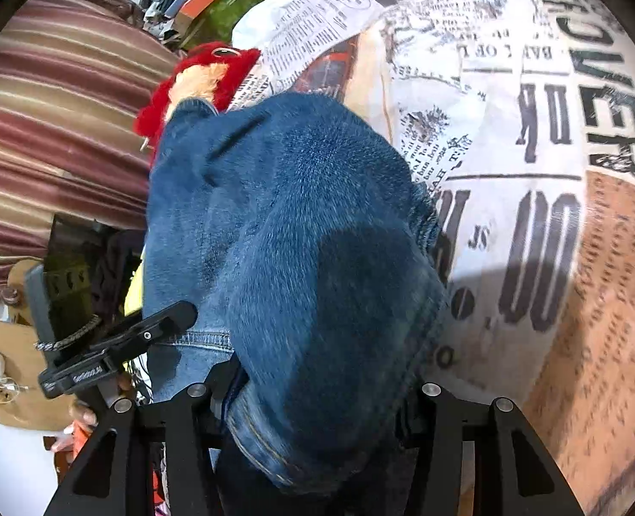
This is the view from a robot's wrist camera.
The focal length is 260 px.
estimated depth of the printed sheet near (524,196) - 90 mm
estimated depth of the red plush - 345 mm
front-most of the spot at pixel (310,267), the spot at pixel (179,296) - the spot at pixel (310,267)
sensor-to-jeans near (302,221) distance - 68 mm
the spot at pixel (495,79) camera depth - 96 mm
